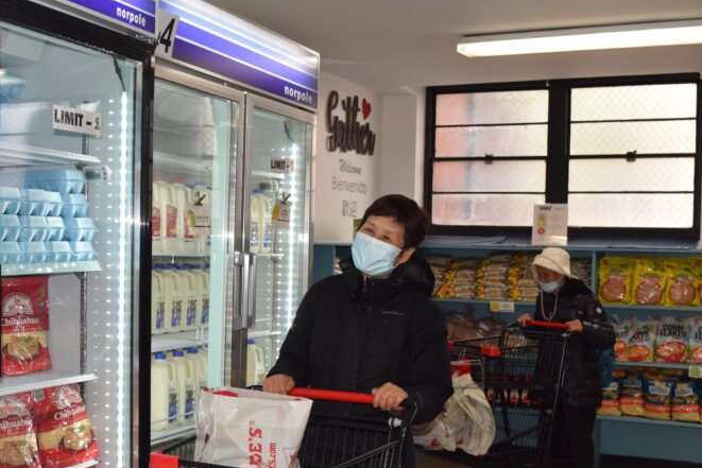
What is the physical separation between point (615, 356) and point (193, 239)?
3.94 meters

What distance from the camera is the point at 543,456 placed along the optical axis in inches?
231

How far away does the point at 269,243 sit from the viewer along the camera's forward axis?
16.9ft

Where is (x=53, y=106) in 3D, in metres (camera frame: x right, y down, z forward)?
(-1.11, -0.47, 3.34)

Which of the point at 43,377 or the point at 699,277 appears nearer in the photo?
the point at 43,377

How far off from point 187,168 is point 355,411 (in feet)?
6.81

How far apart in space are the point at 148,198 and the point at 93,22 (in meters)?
0.68

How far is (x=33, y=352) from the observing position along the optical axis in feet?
11.3

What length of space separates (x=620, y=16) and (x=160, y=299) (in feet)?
12.3

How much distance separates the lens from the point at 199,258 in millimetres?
4629

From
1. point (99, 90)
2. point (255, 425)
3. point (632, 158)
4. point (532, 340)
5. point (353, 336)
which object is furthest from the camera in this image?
point (632, 158)

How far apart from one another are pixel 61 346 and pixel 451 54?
4612 millimetres

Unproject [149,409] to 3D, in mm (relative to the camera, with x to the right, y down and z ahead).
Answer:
(-794, 689, 3490)

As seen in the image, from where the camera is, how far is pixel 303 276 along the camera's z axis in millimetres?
5273

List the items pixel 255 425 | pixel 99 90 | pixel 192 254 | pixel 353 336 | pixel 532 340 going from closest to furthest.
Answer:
pixel 255 425 → pixel 353 336 → pixel 99 90 → pixel 192 254 → pixel 532 340

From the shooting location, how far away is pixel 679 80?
8277 millimetres

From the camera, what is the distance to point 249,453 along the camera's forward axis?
7.80 feet

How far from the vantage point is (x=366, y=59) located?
7.51m

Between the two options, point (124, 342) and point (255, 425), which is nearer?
point (255, 425)

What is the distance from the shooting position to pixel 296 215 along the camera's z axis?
533 centimetres

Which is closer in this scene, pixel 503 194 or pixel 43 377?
pixel 43 377

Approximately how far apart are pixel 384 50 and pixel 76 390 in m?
4.32

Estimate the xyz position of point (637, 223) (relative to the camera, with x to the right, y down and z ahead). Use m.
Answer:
(2.66, -0.09, 8.47)
